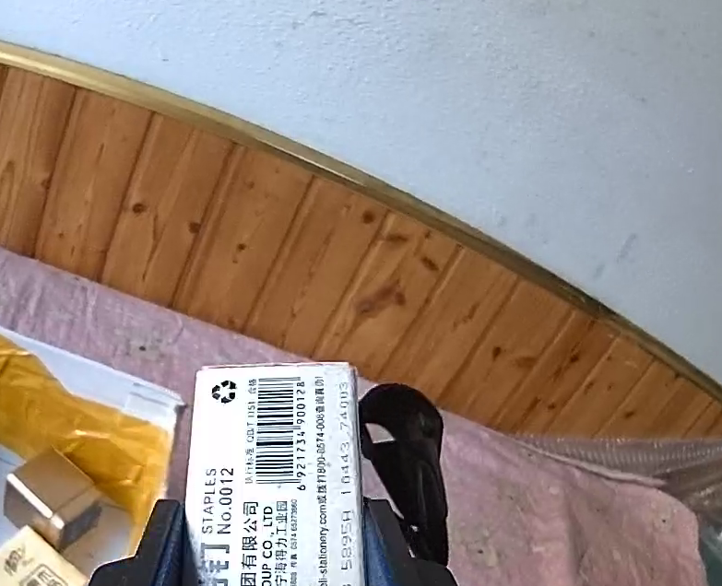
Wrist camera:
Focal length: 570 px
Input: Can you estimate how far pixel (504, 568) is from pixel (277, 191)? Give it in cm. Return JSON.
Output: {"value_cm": 46.8}
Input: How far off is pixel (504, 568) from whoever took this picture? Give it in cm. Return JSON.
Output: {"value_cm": 53.3}
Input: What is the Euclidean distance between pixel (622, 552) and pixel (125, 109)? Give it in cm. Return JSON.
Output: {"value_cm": 83.0}
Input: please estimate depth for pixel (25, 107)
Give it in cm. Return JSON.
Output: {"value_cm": 52.3}
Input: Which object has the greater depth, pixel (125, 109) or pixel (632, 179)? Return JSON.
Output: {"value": "pixel (632, 179)"}
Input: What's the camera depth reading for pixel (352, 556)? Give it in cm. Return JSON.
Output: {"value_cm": 10.1}
